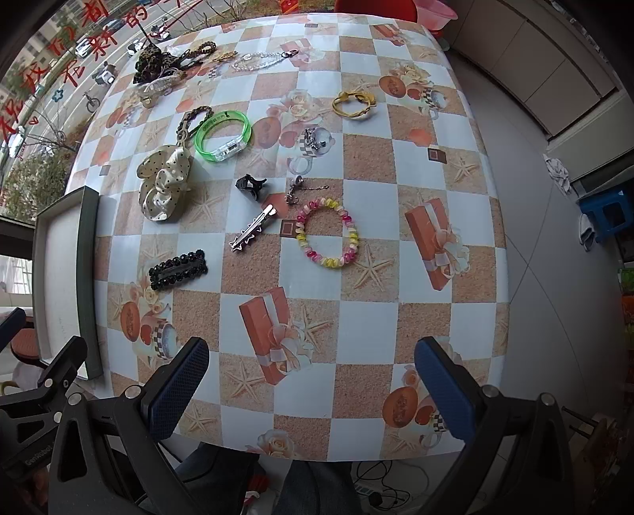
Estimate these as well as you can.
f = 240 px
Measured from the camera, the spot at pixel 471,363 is 23 cm away.
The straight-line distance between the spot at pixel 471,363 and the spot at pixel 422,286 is 12 cm.
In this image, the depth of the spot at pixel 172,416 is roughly 7 cm.
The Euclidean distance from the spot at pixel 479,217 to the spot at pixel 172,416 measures 34 cm.
